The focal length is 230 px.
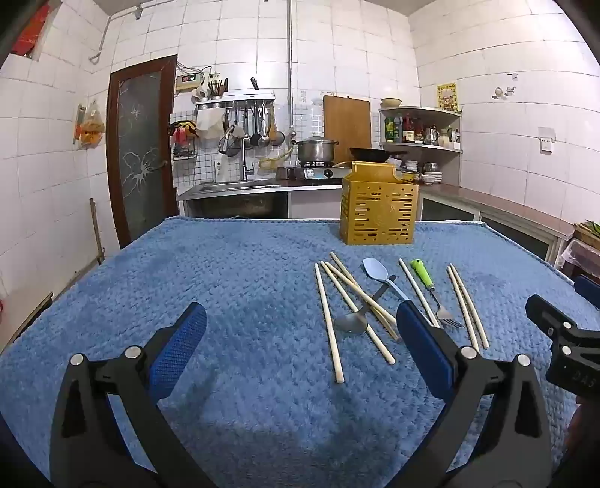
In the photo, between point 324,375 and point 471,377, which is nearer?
point 471,377

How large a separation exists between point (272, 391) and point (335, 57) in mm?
2207

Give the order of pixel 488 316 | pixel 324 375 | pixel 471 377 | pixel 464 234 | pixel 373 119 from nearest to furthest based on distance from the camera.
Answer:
pixel 471 377 < pixel 324 375 < pixel 488 316 < pixel 464 234 < pixel 373 119

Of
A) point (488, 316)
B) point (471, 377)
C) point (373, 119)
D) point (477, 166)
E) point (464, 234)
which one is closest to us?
point (471, 377)

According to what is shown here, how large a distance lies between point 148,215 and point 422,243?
1951 mm

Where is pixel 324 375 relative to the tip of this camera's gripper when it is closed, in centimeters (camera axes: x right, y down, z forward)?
(2.3, 8.6, 5.1)

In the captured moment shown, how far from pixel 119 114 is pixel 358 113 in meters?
2.06

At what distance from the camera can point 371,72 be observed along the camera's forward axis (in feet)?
5.40

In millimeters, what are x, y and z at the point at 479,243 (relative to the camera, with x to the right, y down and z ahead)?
(457, 11, 460)

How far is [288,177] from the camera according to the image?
163.1 centimetres

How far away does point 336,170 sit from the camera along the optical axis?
1.36 metres

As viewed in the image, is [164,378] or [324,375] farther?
[324,375]

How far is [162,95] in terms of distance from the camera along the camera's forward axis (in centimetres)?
132.6

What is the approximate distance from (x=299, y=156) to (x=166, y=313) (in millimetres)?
1376

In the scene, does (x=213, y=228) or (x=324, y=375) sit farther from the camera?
(x=213, y=228)

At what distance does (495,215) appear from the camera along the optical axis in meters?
0.85

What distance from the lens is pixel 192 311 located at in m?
0.09

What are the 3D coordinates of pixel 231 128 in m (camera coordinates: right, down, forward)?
(-0.445, -0.723, 1.341)

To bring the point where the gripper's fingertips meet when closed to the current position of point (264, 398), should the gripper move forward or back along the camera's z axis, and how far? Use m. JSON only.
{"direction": "forward", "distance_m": 0.027}

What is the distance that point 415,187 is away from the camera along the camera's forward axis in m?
0.43

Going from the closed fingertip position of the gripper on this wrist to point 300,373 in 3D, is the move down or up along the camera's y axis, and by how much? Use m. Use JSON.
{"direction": "down", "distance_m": 0.086}

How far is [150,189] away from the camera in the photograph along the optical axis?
5.178 feet

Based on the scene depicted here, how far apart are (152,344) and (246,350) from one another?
6.31 inches

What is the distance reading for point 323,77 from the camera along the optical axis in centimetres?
158.3

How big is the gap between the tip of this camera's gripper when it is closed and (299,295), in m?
0.18

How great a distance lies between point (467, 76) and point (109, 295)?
241.6cm

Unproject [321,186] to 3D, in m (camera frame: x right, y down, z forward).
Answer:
(0.122, -0.295, 1.264)
